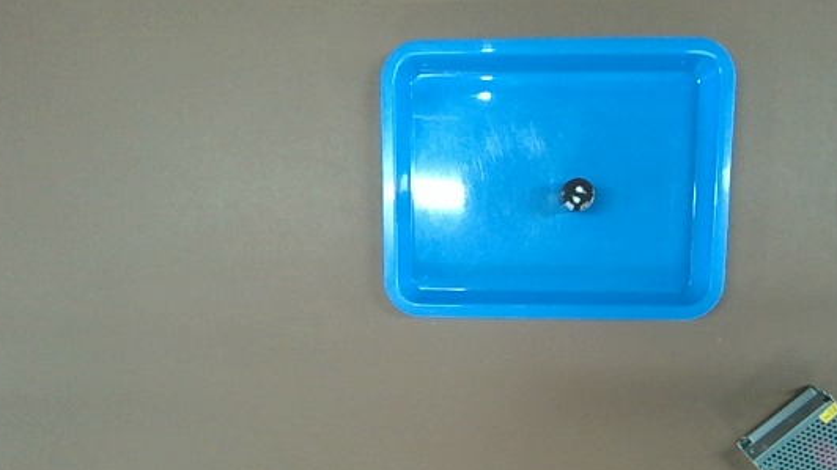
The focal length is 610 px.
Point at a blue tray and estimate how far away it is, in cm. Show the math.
Location: (491, 123)
Endpoints: (383, 178), (729, 178)
Apparent span = 729 - 383 = 346 px
Real span ≈ 33.3 cm
Depth = focal length * real span / apparent span = 610 * 33.3 / 346 = 58.7 cm
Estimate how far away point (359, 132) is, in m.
0.614
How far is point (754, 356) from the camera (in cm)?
62.9
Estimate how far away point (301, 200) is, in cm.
62.6
